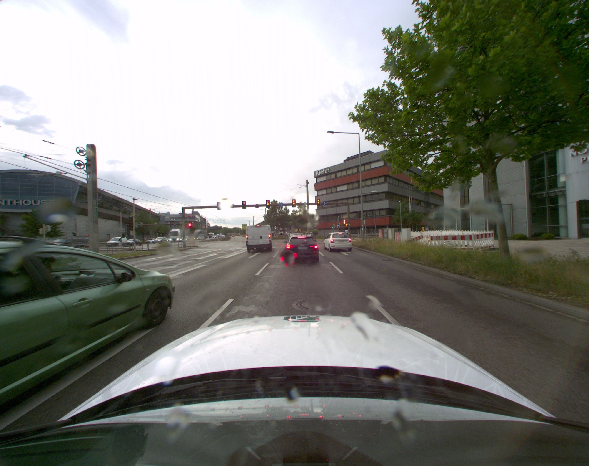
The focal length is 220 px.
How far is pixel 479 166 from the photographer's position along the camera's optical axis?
364 inches

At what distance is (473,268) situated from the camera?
6.86 metres

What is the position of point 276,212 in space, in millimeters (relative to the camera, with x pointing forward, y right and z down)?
(59455, -6065, -5216)

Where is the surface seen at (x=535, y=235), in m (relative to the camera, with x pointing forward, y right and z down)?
(19.33, 20.80, 0.29)

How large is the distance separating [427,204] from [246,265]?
7670 centimetres

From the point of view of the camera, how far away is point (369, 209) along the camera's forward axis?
5568 centimetres

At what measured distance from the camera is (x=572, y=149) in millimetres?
7029

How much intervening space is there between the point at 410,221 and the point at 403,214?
211 cm

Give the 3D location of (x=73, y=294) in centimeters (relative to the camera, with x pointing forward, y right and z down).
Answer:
(236, -241, 66)

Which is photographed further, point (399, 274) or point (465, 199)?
point (465, 199)

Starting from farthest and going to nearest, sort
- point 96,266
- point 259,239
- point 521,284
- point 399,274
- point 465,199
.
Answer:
point 465,199
point 259,239
point 399,274
point 521,284
point 96,266

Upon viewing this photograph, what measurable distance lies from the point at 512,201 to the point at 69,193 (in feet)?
272

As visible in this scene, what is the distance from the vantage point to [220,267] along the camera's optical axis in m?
9.96

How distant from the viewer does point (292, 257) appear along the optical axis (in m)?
10.8

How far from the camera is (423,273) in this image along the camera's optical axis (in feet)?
24.5

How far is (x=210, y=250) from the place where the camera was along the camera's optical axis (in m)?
21.1

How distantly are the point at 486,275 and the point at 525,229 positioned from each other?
60.9ft

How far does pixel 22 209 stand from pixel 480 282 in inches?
3237

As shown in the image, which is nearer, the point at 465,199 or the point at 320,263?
the point at 320,263

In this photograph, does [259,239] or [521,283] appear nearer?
[521,283]

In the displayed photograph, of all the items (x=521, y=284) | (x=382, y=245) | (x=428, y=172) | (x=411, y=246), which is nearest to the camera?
(x=521, y=284)

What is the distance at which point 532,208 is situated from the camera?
64.8ft

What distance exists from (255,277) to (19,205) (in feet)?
251
